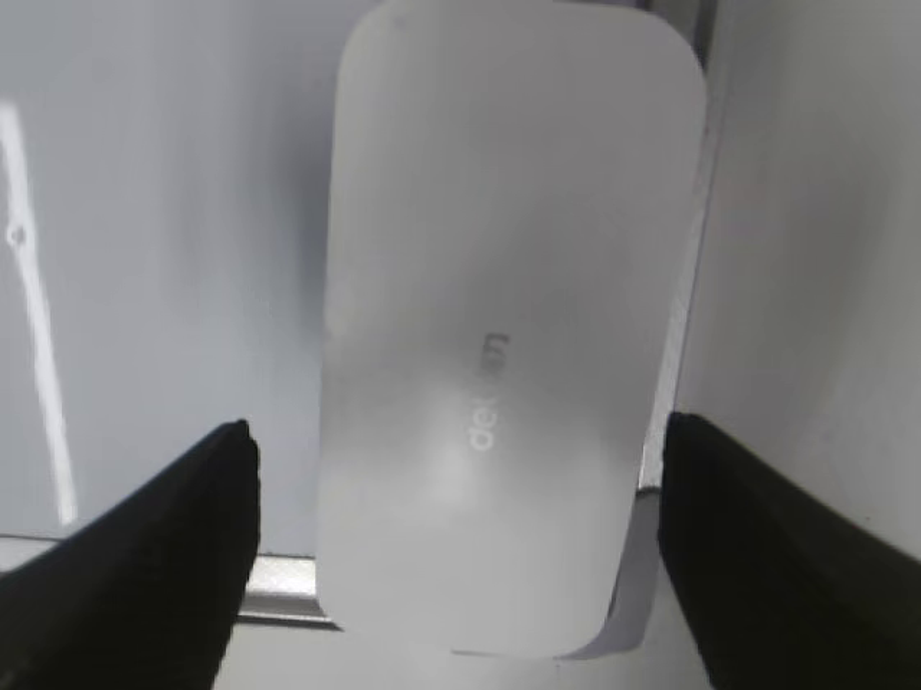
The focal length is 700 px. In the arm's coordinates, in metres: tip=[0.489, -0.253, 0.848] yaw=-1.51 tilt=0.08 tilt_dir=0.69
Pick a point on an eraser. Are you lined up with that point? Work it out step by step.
Eraser: pixel (504, 331)
Going straight down, the gripper lands at: (459, 412)
Gap right in the image ~ 0.009 m
Gap up in the image ~ 0.016 m
Image right, in the arm's axes = (cos(yaw), sin(yaw)) = (cos(-1.51), sin(-1.51)) = (0.061, -0.998)
Image up, in the arm's axes = (-sin(yaw), cos(yaw)) = (0.998, 0.061)
Move = gap right * image right + gap up * image up = 0.009 * (0.061, -0.998) + 0.016 * (0.998, 0.061) = (0.017, -0.008) m
Goal = tip + move = (0.489, -0.253) + (0.017, -0.008) = (0.506, -0.261) m
Length of the move = sqrt(0.017**2 + (-0.008)**2) = 0.019 m
Lined up (within 0.02 m)? 0.019 < 0.02, so yes
